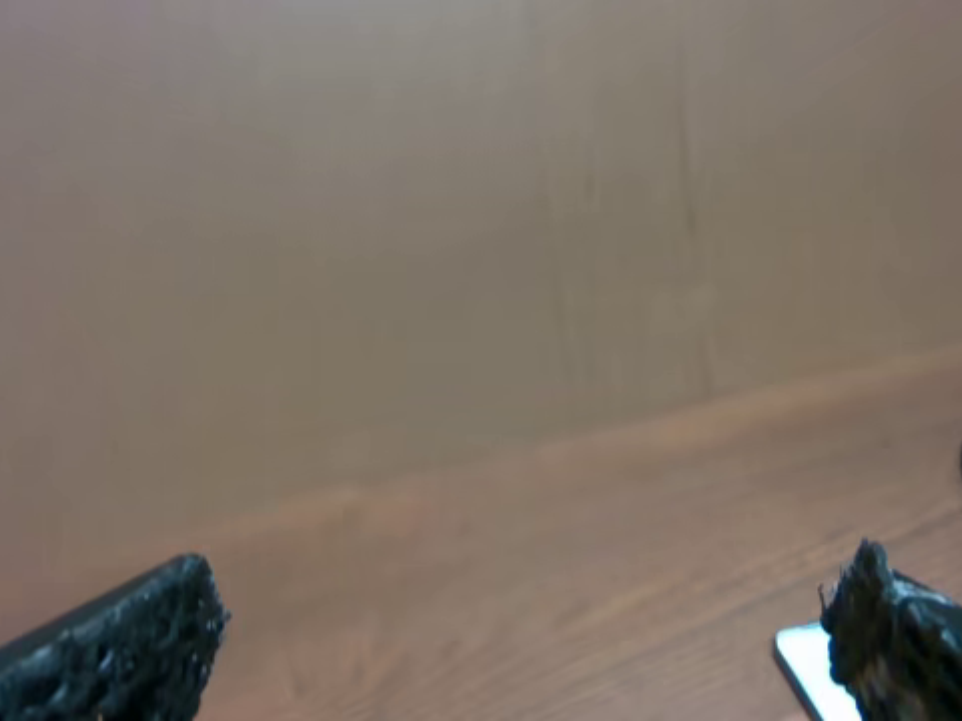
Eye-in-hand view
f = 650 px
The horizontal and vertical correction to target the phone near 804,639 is 144 millimetres right and 216 millimetres down.
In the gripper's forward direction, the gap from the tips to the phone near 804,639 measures 177 millimetres.
